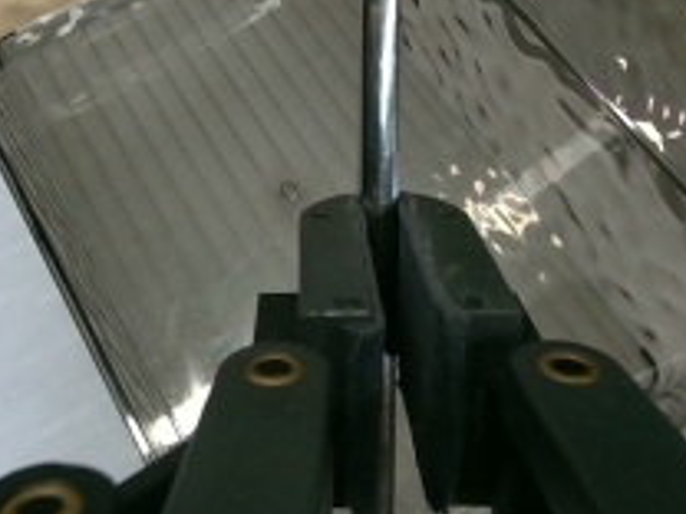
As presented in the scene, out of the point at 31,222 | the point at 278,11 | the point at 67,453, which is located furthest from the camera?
the point at 278,11

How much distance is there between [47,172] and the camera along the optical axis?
0.881 feet

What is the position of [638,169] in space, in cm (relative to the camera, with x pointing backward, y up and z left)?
(-20.1, 2.5, -8.2)

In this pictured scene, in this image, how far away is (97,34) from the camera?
0.293 metres

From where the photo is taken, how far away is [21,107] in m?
0.279

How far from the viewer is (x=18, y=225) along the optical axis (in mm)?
265

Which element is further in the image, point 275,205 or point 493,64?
point 275,205

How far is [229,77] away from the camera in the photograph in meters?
0.285

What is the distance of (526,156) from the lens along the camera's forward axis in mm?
251

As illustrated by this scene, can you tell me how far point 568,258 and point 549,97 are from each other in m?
0.066

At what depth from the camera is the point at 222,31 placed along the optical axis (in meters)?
0.293

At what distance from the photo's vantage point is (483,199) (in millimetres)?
268

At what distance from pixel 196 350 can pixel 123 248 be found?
4.8 cm

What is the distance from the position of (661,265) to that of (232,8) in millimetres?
196

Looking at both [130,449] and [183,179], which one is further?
[183,179]

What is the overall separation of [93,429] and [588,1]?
226mm

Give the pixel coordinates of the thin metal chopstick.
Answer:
(380, 8)

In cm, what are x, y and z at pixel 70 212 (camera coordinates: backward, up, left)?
(-26.4, 1.7, 10.2)
